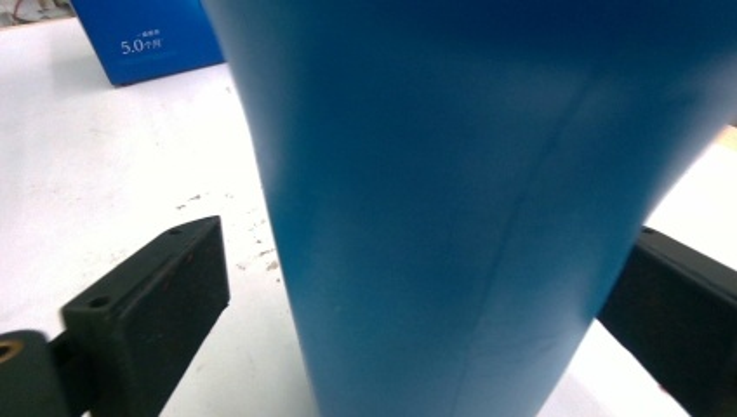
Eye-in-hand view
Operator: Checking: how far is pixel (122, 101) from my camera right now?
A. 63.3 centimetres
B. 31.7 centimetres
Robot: B
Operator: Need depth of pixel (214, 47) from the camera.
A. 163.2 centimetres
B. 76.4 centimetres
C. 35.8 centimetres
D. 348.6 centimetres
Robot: C
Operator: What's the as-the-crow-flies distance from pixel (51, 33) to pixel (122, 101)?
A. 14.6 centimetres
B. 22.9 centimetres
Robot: B
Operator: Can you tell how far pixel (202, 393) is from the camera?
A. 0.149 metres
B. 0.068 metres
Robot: A
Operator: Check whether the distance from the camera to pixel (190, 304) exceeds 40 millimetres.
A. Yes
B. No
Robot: A
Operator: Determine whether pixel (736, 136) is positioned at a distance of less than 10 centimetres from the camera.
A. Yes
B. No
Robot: B
